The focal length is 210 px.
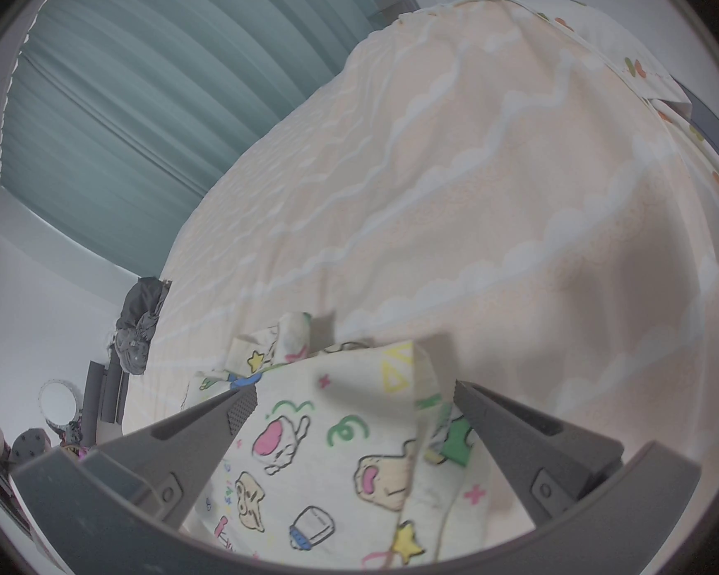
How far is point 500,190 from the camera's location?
11.1cm

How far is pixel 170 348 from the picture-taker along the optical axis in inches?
15.89

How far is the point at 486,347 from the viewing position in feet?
0.338

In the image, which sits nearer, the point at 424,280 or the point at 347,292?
the point at 424,280

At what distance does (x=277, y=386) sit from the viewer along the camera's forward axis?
12.0 centimetres

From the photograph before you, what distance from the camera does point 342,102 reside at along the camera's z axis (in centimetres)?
34.1

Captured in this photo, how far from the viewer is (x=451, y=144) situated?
0.133m

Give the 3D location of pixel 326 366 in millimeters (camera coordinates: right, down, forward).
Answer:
(-17, 43, 111)

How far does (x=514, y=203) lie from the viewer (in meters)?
0.105

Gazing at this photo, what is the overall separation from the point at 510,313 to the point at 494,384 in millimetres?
37

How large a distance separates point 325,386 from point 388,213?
0.136 m

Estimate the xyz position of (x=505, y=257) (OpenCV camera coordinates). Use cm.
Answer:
(8.2, -1.6, 10.6)

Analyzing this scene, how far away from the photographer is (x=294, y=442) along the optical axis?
0.337 ft

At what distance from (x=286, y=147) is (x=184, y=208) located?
1524 millimetres

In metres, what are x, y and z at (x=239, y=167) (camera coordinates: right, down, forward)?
(-0.555, -0.561, 0.827)

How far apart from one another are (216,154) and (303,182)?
1.432 metres

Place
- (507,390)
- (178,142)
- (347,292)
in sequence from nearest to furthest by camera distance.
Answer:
(507,390) → (347,292) → (178,142)

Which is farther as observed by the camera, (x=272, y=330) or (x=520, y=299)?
(x=272, y=330)

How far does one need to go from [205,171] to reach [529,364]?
6.115 feet

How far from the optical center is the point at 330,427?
0.097 m

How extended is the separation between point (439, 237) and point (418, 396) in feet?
0.320

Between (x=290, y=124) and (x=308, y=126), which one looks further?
(x=290, y=124)

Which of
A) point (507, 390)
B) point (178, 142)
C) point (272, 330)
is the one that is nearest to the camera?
point (507, 390)
